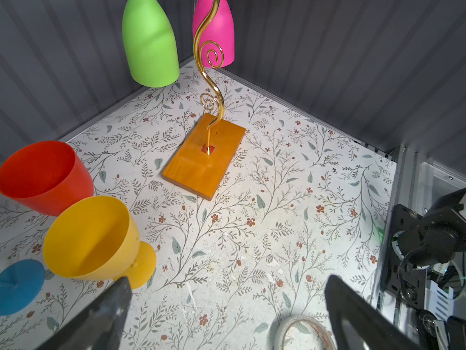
Suppose the yellow plastic goblet was the goal and the gripper had been traveling to the left as the camera sees it. Has it stopped short or overshot? stopped short
Would a small move of the gripper to the camera's left take it farther from the yellow plastic goblet? no
